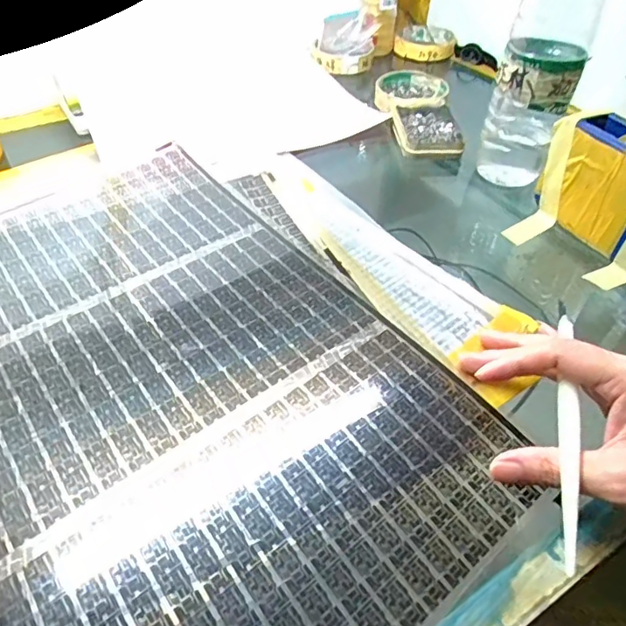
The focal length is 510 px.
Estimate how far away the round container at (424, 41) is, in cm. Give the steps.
Opposite edges: (394, 40), (454, 47)
Actual span parallel to the image plane ~ 8.8 cm
Apparent span = sqrt((454 - 394)**2 + (47 - 40)**2) = 60 px
Depth = focal length * actual span / apparent span = 510 * 8.8 / 60 = 74.8 cm
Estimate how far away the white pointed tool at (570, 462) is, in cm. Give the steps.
Opposite edges: (569, 319), (569, 577)
Actual span parallel to the image plane ~ 13.0 cm
Apparent span = 577 - 319 = 258 px
Depth = focal length * actual span / apparent span = 510 * 13.0 / 258 = 25.7 cm
